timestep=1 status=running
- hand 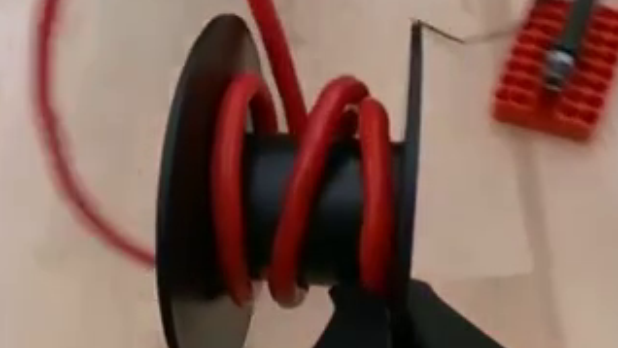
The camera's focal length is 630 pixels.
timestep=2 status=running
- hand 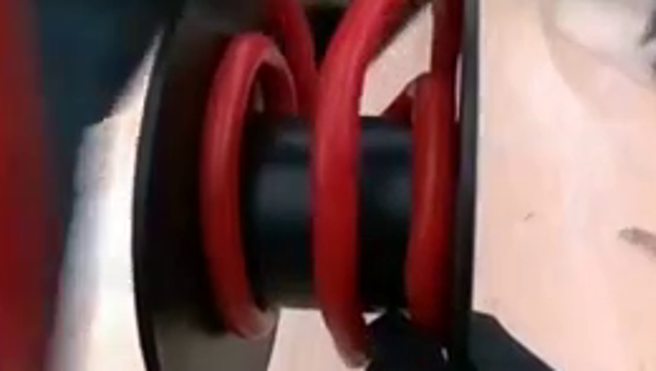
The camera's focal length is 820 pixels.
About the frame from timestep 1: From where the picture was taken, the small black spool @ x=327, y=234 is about 4.2 inches away.
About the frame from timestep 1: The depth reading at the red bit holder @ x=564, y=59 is 10.4 inches.
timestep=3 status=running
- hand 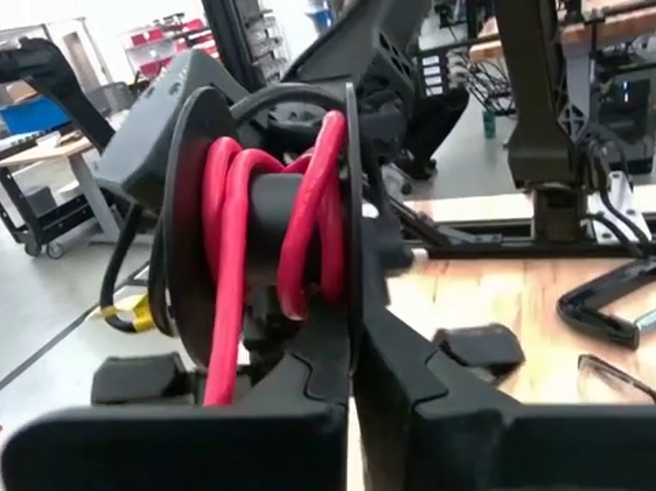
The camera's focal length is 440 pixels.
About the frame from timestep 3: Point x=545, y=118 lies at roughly 17.8 inches from the camera.
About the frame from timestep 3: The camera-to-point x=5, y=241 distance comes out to 148.2 inches.
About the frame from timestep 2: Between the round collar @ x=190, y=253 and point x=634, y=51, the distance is 10.2 inches.
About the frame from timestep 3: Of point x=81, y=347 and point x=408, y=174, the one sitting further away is point x=408, y=174.
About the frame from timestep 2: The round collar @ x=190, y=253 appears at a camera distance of 4.4 inches.
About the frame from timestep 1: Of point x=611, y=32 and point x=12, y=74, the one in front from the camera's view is point x=611, y=32.
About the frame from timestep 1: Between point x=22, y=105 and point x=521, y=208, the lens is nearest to point x=521, y=208.
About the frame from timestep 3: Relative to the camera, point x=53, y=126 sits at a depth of 117.5 inches.
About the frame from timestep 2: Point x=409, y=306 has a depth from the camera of 4.0 inches.
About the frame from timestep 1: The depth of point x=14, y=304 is 11.3 inches.
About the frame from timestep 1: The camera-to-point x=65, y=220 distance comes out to 11.9 inches.
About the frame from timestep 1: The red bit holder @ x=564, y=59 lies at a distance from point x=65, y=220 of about 9.4 inches.
